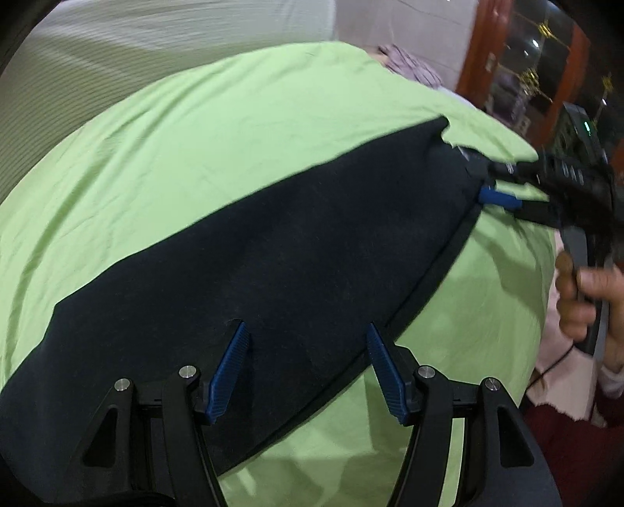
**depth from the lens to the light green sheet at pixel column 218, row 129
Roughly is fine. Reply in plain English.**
Somewhere near 25 centimeters.

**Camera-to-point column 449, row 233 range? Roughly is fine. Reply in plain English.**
I'd say 18 centimeters.

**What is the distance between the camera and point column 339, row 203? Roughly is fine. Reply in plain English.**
Estimated at 18 centimeters.

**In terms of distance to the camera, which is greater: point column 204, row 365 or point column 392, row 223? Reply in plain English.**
It's point column 392, row 223.

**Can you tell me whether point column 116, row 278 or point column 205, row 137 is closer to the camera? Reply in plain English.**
point column 116, row 278

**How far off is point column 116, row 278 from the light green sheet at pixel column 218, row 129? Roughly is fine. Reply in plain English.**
21 centimeters or so.

